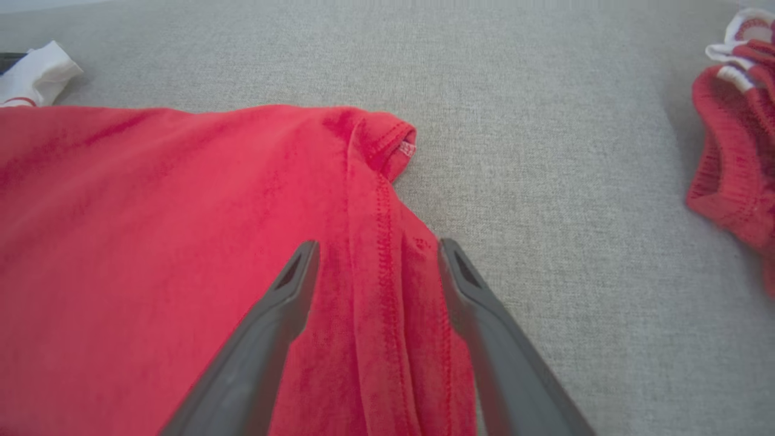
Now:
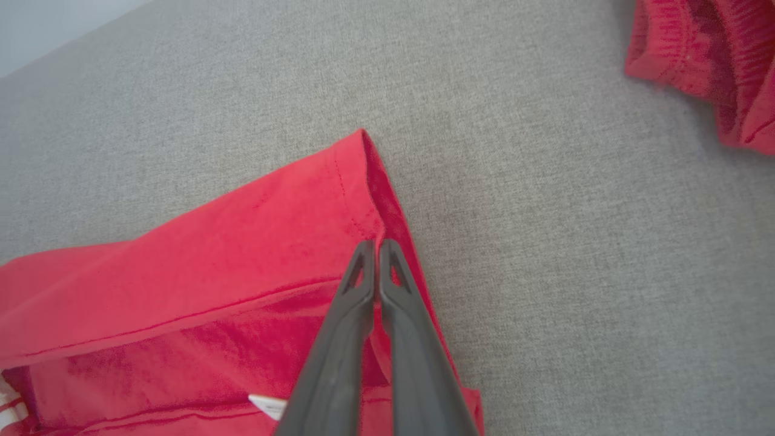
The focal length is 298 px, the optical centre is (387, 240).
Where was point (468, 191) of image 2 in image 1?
[524, 280]
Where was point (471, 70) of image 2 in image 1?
[542, 158]
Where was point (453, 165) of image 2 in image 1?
[512, 247]
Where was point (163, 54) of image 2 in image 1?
[220, 44]
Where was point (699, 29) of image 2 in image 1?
[766, 185]
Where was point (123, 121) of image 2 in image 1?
[154, 96]
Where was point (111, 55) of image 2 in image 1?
[160, 26]
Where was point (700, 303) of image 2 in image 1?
out of view
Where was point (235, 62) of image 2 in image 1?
[298, 76]
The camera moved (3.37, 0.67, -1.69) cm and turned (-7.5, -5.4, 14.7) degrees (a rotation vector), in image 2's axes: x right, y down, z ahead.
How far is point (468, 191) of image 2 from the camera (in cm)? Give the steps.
Same point in image 1: (524, 280)
Lens distortion: small
Corrected for the turn = (524, 280) rotated by (7.5, 5.4, -14.7) degrees = (560, 201)
Parallax in x = 560 - 468 = 92 px
Pixels from centre = 560 - 387 = 173 px
Depth = (focal length × move right - pixels from centre × move ahead) / parallax = (298 × 3.37 - 173 × (-1.69)) / 92 = (1004.26 - (-292.37)) / 92 = 1296.63 / 92 = 14.1 cm
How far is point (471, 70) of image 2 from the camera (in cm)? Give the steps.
Same point in image 1: (542, 158)
Lens distortion: small
Corrected for the turn = (542, 158) rotated by (7.5, 5.4, -14.7) degrees = (555, 63)
Parallax in x = 555 - 471 = 84 px
Pixels from centre = 555 - 387 = 168 px
Depth = (focal length × move right - pixels from centre × move ahead) / parallax = (298 × 3.37 - 168 × (-1.69)) / 84 = (1004.26 - (-283.92)) / 84 = 1288.18 / 84 = 15.3 cm
